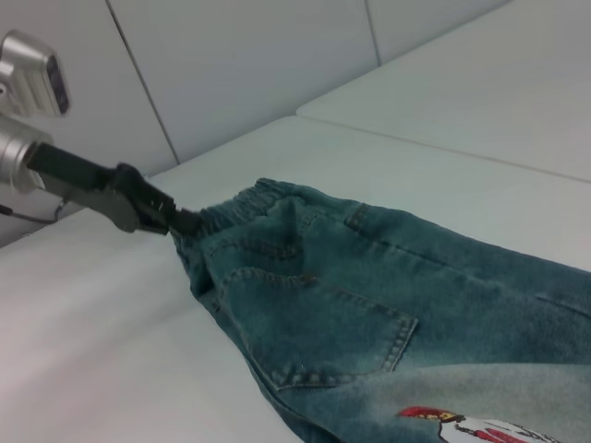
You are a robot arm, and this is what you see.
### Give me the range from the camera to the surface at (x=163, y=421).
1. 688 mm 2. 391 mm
2

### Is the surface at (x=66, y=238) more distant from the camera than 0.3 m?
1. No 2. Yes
2

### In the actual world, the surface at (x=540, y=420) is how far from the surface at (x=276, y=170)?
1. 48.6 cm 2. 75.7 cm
1

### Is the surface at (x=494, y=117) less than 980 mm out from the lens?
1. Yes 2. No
1

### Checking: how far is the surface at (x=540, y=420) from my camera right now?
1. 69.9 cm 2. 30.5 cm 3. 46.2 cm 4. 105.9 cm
2

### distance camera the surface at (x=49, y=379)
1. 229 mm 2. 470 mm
2

